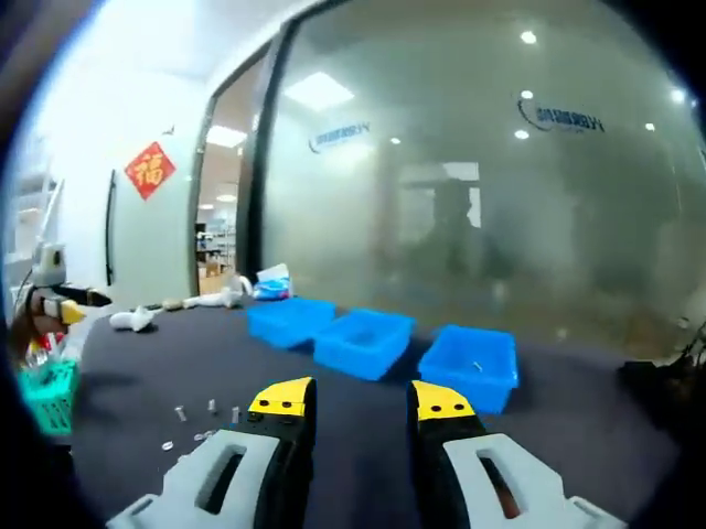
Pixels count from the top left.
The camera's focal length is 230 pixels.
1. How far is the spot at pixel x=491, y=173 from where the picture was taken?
I'd estimate 43 centimeters.
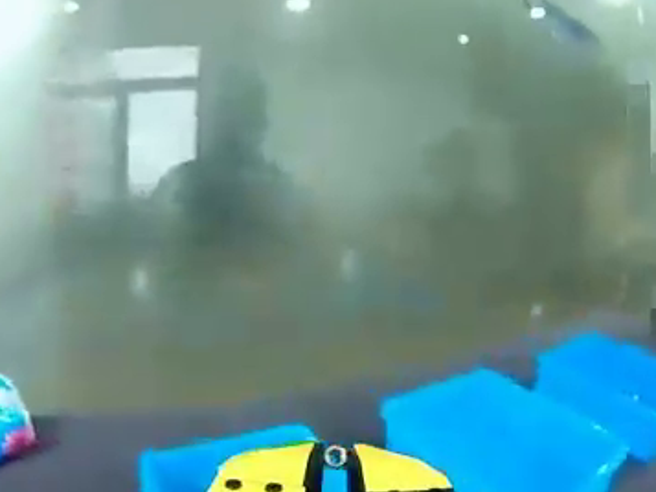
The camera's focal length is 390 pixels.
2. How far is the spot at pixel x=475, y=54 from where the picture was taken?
I'd estimate 43 centimeters.
